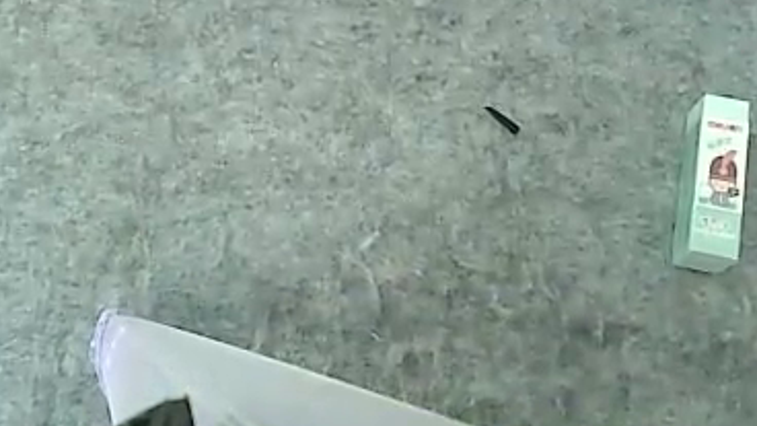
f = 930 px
the depth at the small green eraser box, in cm? Digits only.
Answer:
29.1
how long the small green eraser box is, in cm? Digits only.
Answer:
5.4
